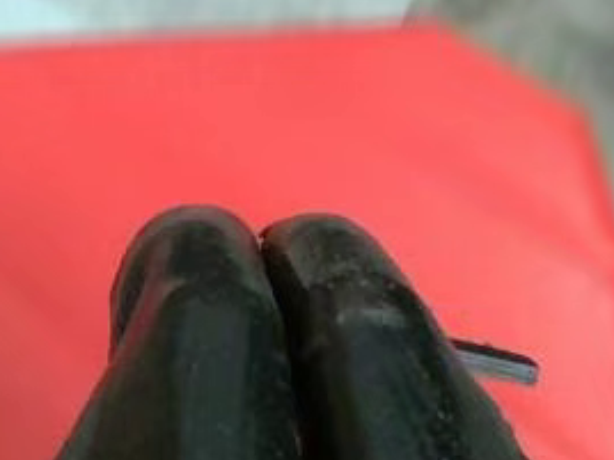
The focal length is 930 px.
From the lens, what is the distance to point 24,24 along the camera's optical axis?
812mm

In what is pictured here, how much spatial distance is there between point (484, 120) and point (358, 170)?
0.132 feet

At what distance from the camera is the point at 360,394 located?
0.06 m

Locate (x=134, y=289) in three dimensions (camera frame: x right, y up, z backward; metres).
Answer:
(-0.016, -0.005, -0.084)

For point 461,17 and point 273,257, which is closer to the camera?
point 273,257

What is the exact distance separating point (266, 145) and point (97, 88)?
50mm

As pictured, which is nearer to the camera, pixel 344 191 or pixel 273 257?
pixel 273 257

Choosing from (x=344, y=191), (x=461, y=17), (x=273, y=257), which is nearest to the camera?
(x=273, y=257)

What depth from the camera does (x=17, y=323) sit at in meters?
0.21

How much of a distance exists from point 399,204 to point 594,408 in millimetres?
67

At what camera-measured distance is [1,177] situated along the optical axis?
0.23 meters

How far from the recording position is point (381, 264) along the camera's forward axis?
0.09 m

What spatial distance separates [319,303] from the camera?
0.07 meters

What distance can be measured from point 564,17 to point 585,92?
86 millimetres

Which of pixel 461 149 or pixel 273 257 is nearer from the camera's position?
pixel 273 257

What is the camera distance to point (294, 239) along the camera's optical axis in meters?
0.09

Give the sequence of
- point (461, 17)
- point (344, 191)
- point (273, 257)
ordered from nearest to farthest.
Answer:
1. point (273, 257)
2. point (344, 191)
3. point (461, 17)

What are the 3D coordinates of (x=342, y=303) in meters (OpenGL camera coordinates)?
(0.002, -0.006, -0.071)

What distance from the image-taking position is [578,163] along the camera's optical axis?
25.5cm

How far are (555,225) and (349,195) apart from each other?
5.3cm

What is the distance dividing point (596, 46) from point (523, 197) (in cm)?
67.3

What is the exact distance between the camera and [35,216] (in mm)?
229

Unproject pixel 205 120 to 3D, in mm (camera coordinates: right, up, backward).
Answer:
(-28, 30, -247)
